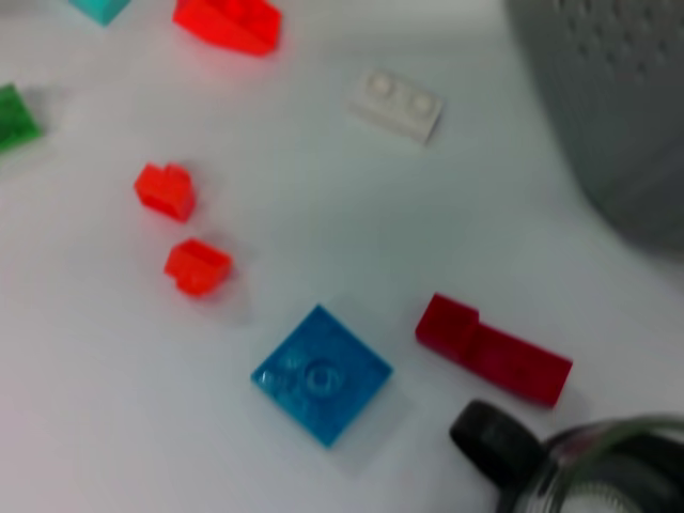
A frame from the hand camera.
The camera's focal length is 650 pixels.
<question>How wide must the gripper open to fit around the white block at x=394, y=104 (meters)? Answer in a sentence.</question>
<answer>The white block at x=394, y=104 is approximately 0.020 meters in width.</answer>
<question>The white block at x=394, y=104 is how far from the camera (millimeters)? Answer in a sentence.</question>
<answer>Relative to the camera, the white block at x=394, y=104 sits at a depth of 231 millimeters.</answer>
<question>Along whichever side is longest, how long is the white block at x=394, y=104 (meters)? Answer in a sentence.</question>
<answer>The physical length of the white block at x=394, y=104 comes to roughly 0.031 meters.</answer>
